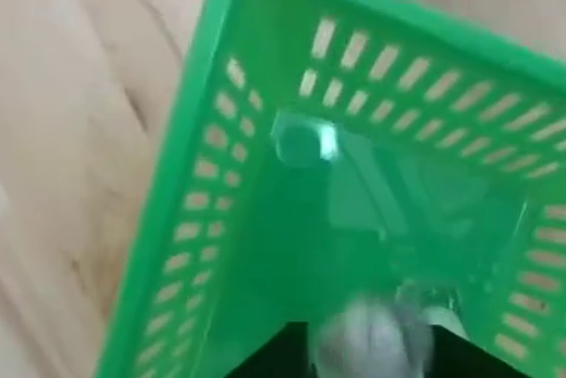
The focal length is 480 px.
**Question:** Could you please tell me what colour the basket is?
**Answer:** The basket is green.

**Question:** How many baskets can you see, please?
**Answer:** Just one basket.

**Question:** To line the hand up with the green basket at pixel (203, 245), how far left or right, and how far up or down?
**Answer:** 0.040 metres to the left / 0.017 metres up.

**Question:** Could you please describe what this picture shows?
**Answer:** The picture looks down into a plastic basket with slotted sides on a wooden surface, with some clear or pale items inside and a blurry gripper at the bottom edge.

